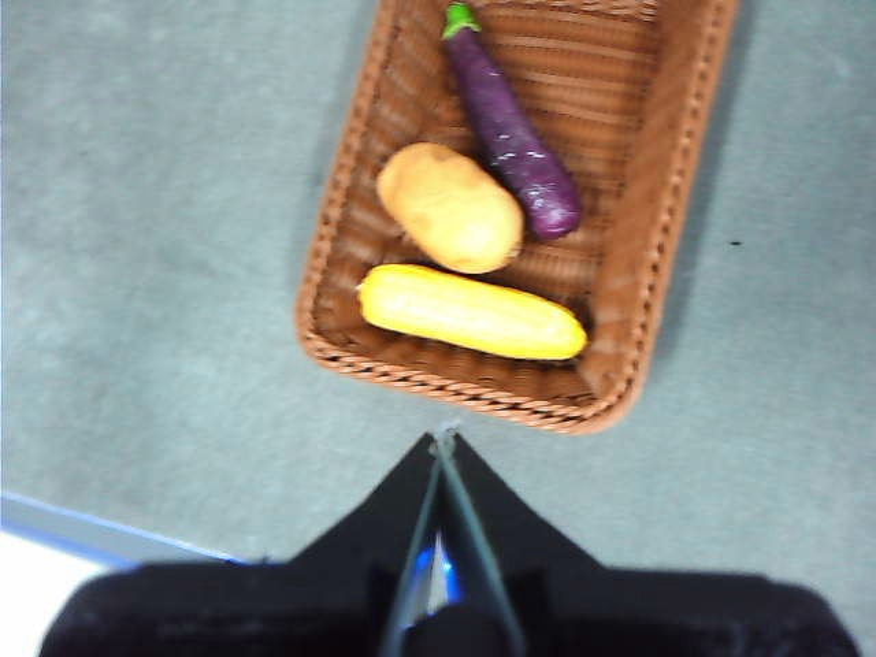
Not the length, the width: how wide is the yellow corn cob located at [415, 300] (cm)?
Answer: About 3.8 centimetres
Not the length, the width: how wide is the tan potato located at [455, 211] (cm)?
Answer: About 5.3 centimetres
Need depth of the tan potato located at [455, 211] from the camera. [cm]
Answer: About 32.6 centimetres
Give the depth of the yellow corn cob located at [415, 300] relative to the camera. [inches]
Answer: About 13.5 inches
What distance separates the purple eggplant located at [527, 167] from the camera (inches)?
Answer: About 13.4 inches
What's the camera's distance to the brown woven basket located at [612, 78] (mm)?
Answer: About 387 millimetres
